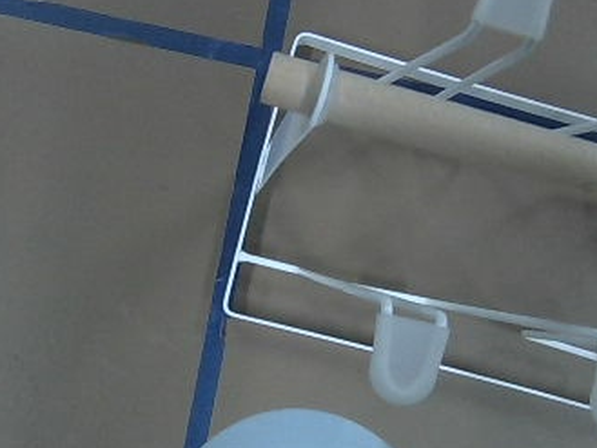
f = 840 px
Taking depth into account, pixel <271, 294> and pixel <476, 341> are ninety-nine millimetres apart.
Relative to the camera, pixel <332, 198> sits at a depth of three hundred ninety-five millimetres.
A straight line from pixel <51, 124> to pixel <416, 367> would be two hundred twenty-five millimetres long.
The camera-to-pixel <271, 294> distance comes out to three hundred eighty-seven millimetres.
